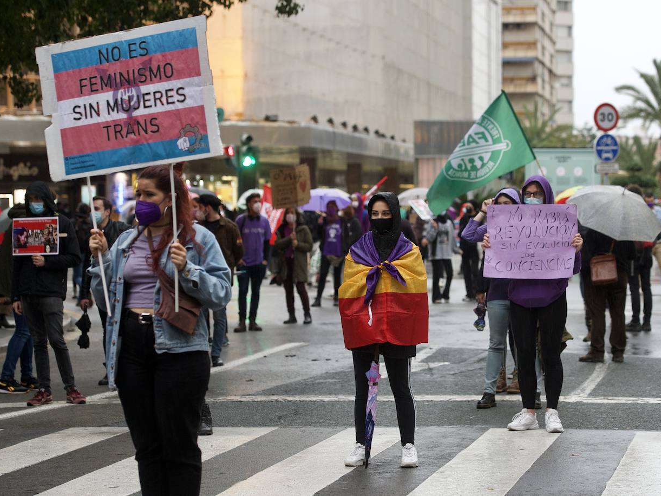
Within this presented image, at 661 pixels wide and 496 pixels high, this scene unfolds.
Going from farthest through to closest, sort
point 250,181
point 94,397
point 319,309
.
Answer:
point 250,181 > point 319,309 > point 94,397

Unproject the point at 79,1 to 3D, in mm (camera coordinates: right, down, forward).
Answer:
(-3282, -3229, 14244)

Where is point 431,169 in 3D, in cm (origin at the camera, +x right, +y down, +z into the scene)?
(442, -343, 4783)

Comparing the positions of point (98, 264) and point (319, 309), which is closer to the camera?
point (98, 264)

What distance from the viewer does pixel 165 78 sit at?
5809 mm

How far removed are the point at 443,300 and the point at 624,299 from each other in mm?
8598

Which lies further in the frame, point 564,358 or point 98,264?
point 564,358

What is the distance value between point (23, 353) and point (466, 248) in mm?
10905

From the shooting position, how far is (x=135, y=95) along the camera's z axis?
5949 mm

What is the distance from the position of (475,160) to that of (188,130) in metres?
6.42

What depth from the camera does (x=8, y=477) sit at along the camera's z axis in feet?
22.1

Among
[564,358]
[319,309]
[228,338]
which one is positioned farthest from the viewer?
[319,309]

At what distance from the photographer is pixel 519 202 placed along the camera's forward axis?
8.70 meters

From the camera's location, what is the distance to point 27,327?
10.1m

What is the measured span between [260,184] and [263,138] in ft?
22.9

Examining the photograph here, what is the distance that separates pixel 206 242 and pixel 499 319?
4.43m

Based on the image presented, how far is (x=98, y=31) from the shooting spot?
15.2 meters

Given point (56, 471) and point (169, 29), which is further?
point (56, 471)

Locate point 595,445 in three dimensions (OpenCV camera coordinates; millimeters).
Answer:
(1787, 1333, 7344)

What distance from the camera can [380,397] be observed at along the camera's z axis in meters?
9.70

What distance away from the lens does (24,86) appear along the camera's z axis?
15.4 m

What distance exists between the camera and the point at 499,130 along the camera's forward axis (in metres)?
11.8

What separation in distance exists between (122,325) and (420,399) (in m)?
5.03
